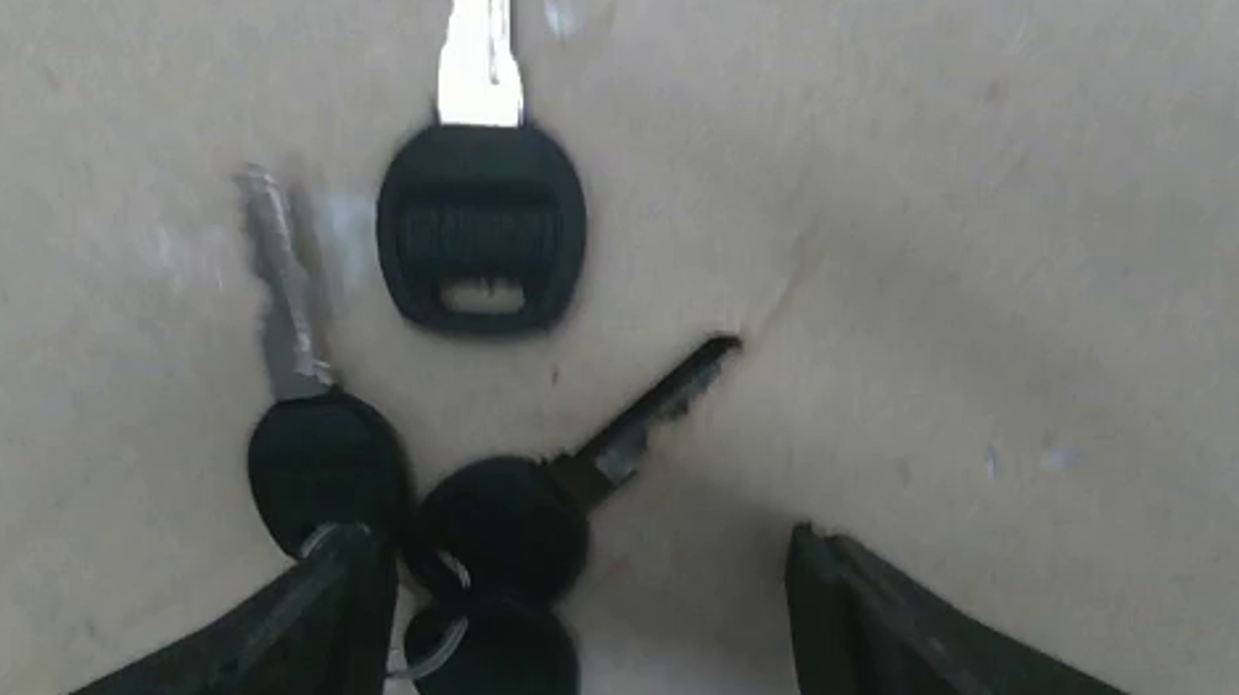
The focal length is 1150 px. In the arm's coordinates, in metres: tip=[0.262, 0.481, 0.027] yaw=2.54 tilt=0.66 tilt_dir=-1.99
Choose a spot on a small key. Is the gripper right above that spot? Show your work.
Small key: at (497, 691)
Spot straight below the gripper: (599, 586)
Offset right in the picture ~ -0.013 m
Offset up in the picture ~ -0.013 m
Picture right, in the arm's axes = (cos(yaw), sin(yaw)) = (cos(2.54), sin(2.54)) = (-0.824, 0.566)
Picture up, in the arm's axes = (-sin(yaw), cos(yaw)) = (-0.566, -0.824)
Move = offset right * picture right + offset up * picture up = -0.013 * (-0.824, 0.566) + (-0.013) * (-0.566, -0.824) = (0.018, 0.003) m
Target = tip + move = (0.262, 0.481) + (0.018, 0.003) = (0.280, 0.484) m
Length of the move = sqrt(0.018**2 + 0.003**2) = 0.018 m
Lined up (within 0.02 m)? 0.018 < 0.02, so yes
